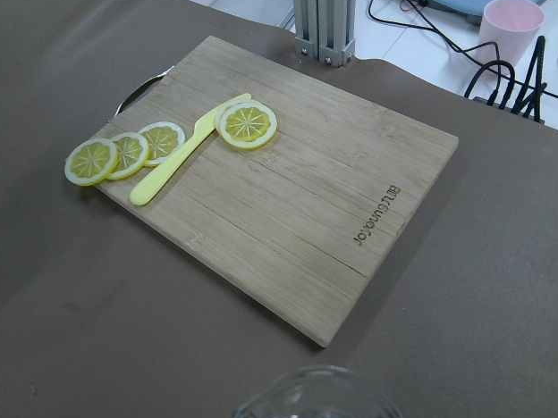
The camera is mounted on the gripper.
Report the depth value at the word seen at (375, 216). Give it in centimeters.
36.2 cm

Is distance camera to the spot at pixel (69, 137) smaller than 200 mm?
no

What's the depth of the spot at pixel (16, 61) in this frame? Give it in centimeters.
56.7 cm

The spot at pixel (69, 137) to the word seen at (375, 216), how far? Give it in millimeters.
358 mm

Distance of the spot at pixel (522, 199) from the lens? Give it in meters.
0.375 m

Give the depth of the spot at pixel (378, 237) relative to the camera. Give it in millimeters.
351 mm

